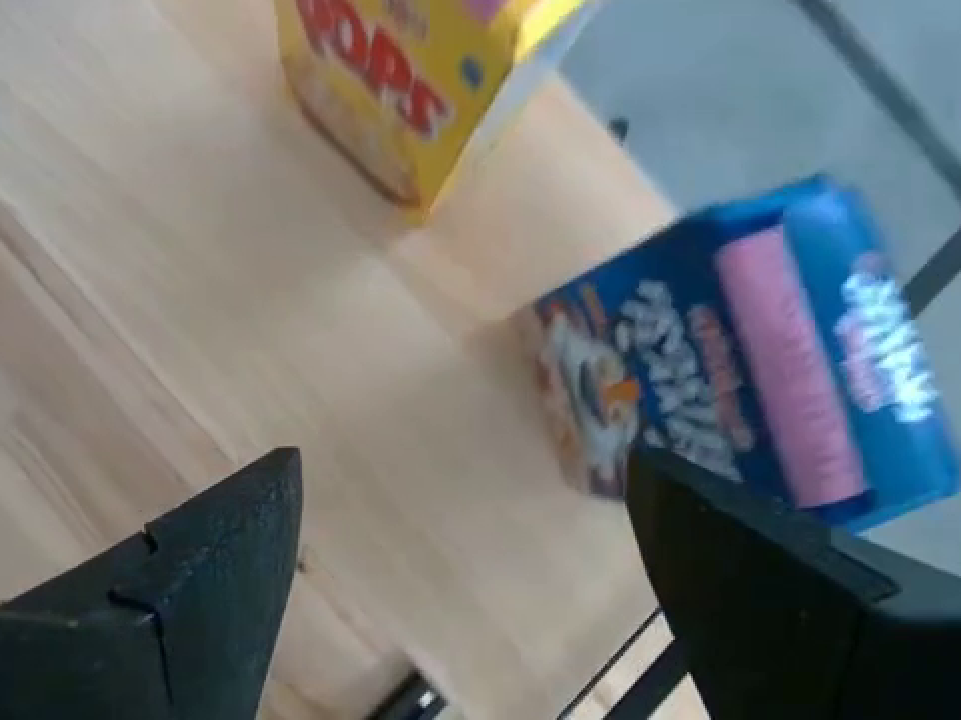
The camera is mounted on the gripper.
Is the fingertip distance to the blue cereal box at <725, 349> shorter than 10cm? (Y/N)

Y.

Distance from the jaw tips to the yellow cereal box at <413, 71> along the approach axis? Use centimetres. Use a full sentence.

The along-axis distance from the fingertips to the yellow cereal box at <413, 71> works out to 8.0cm.

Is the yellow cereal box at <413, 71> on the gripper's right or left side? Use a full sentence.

Relative to my fingers, the yellow cereal box at <413, 71> is on my left.

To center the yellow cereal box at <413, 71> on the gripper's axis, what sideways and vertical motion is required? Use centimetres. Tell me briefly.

The gripper should go 1.0cm left and 6.7cm up.

